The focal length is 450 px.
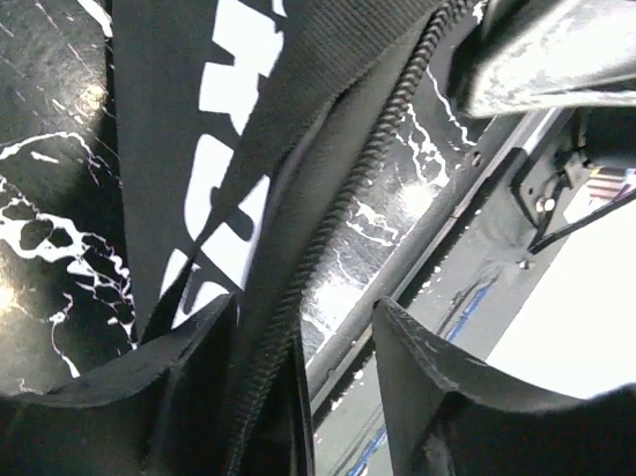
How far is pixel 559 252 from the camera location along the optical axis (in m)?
0.425

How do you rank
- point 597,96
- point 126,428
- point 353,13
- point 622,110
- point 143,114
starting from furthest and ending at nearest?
point 622,110 > point 143,114 > point 597,96 > point 353,13 > point 126,428

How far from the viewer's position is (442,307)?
0.361 metres

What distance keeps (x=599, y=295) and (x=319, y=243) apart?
19.62 inches

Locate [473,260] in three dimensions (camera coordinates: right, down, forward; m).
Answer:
(0.126, 0.018, 0.367)

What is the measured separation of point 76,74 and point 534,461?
22.4 centimetres

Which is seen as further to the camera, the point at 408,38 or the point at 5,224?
the point at 5,224

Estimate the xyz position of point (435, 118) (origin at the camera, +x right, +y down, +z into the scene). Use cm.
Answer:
(8.1, -8.3, 31.4)

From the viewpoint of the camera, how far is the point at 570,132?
0.380 m

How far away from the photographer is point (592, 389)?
52.8 centimetres

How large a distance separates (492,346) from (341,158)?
367 millimetres

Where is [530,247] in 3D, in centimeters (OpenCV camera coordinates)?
(18.6, 0.9, 39.8)

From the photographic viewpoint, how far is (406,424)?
91 mm

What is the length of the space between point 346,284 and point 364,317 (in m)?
0.035

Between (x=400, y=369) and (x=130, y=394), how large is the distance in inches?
2.19

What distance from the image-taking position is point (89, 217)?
216mm

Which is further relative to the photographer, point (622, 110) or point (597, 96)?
point (622, 110)

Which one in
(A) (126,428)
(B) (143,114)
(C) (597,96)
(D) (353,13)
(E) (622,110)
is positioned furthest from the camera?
(E) (622,110)

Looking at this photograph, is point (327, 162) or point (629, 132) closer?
point (327, 162)

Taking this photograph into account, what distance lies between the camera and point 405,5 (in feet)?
0.259

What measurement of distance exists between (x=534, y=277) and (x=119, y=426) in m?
0.422

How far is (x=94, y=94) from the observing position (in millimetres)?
205

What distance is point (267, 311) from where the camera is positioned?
0.100 meters
